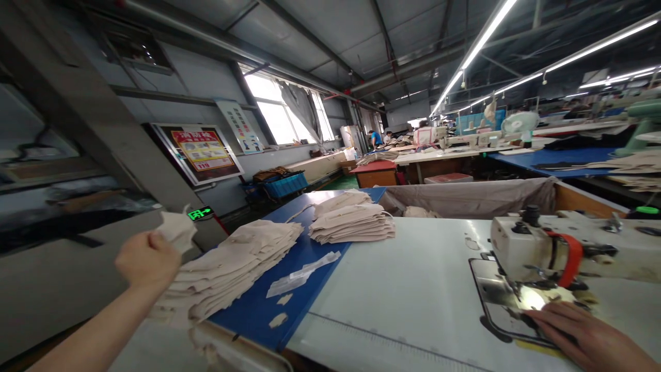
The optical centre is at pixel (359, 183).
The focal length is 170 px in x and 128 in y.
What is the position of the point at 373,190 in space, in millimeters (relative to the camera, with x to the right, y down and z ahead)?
(94, 64, 1128)

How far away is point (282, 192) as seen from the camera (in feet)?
8.24

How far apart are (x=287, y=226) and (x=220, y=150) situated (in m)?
2.76

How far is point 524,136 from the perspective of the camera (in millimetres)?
2006

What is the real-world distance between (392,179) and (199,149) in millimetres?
2661

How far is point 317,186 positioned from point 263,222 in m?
3.26

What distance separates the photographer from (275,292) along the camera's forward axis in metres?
0.41

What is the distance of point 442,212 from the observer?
1.17m

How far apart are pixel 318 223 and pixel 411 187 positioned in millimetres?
781

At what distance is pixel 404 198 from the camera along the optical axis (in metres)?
1.21

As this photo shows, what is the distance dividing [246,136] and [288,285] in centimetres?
346.3

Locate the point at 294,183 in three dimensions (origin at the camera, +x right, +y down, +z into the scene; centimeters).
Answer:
(-104.4, 0.1, 269.6)

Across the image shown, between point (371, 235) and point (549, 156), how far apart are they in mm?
1644

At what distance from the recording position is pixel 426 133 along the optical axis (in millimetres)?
2870

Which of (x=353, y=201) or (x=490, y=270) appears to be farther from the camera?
(x=353, y=201)

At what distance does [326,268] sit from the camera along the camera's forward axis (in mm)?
460

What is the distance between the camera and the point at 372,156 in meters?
2.61

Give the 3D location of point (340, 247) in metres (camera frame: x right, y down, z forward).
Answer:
(-0.065, 0.286, 0.556)

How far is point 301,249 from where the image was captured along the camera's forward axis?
1.919 feet
